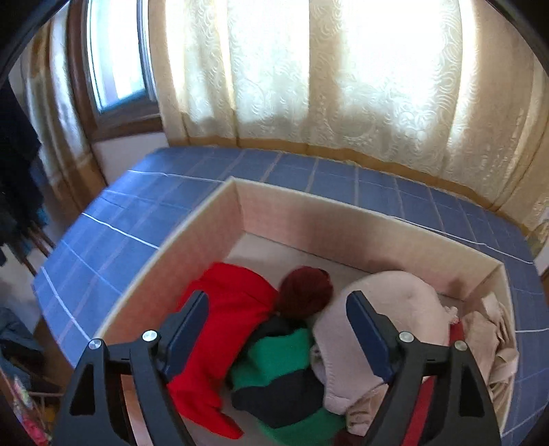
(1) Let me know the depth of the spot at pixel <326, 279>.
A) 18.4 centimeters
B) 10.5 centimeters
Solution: A) 18.4 centimeters
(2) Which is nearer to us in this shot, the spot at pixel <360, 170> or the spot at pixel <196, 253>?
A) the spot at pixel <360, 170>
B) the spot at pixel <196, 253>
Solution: B) the spot at pixel <196, 253>
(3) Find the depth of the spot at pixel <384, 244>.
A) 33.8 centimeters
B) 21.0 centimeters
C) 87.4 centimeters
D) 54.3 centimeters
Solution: B) 21.0 centimeters
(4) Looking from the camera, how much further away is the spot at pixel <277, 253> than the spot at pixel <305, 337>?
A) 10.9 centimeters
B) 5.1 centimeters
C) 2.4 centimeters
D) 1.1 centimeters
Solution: A) 10.9 centimeters
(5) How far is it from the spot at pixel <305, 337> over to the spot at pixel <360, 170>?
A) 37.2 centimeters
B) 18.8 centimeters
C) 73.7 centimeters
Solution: A) 37.2 centimeters
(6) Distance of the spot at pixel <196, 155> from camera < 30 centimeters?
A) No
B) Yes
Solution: A) No
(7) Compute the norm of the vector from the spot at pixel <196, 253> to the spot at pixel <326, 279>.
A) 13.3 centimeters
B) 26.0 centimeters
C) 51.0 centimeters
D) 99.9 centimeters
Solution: A) 13.3 centimeters
